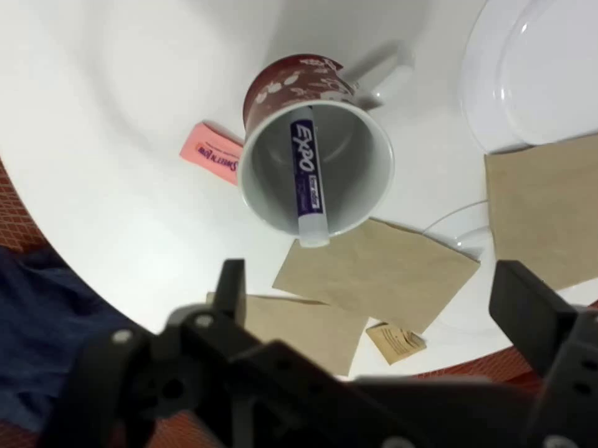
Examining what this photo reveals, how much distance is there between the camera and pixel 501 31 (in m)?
0.325

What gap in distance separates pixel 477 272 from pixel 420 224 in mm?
87

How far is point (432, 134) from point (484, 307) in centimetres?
21.9

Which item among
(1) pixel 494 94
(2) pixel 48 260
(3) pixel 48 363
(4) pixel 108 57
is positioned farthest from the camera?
(3) pixel 48 363

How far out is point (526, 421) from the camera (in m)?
0.077

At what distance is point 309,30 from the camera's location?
0.314m

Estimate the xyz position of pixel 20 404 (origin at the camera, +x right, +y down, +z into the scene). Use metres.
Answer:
(-0.513, 0.334, 0.824)

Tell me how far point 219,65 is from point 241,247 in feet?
0.545

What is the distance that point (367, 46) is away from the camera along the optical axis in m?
0.323

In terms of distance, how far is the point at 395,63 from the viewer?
0.819ft

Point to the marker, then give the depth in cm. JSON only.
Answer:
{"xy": [308, 171], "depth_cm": 29.7}

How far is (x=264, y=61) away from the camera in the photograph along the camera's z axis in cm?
32.3

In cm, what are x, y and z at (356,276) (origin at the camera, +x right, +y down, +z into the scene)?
(5.6, 5.2, 45.1)

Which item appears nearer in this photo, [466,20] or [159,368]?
[159,368]

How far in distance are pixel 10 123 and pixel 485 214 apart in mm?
397

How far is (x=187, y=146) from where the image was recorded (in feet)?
1.160

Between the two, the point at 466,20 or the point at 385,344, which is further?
the point at 385,344

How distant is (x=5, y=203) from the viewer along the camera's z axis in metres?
0.670
